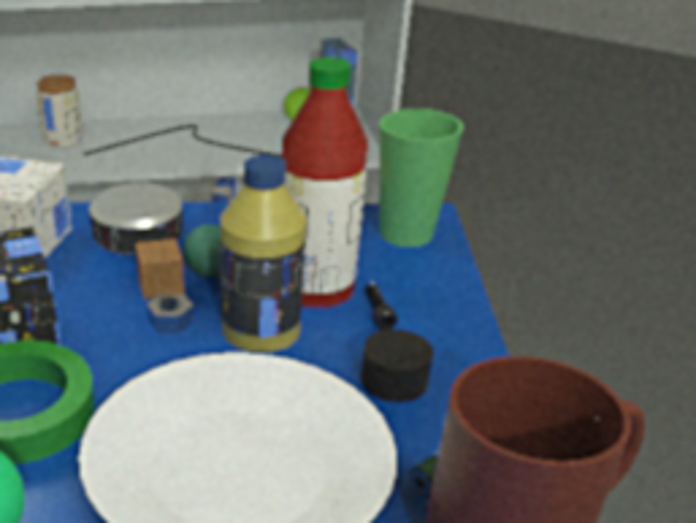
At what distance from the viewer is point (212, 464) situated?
0.560 m

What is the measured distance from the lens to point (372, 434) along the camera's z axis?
1.892ft

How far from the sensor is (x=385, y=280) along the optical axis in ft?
2.562

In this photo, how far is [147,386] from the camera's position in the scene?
60.0cm

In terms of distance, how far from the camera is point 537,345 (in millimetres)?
1856

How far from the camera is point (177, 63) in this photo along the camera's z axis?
1882mm

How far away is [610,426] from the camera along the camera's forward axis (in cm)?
48.1

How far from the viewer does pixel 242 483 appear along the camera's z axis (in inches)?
21.55
